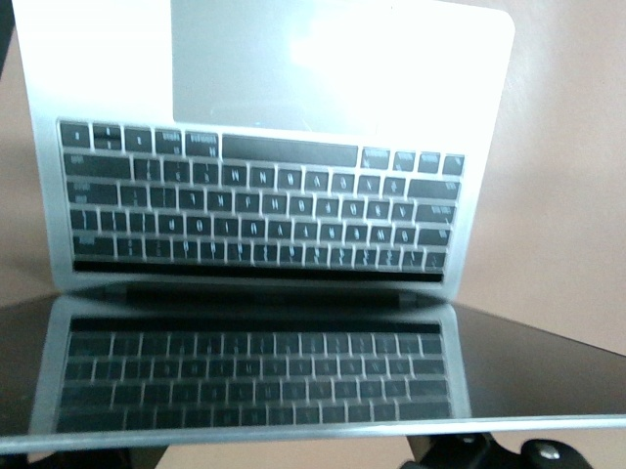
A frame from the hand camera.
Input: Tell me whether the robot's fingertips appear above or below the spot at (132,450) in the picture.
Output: In the picture, the robot's fingertips are above the spot at (132,450).
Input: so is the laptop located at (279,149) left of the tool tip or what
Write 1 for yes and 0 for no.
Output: 1
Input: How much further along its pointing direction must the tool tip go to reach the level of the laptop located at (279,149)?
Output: I'd say 9.9 centimetres.
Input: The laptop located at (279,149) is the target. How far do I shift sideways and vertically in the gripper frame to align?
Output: Move the gripper 1.4 centimetres to the left and 11.4 centimetres up.
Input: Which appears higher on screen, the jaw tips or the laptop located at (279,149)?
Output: In the picture, the laptop located at (279,149) appears higher than the jaw tips.
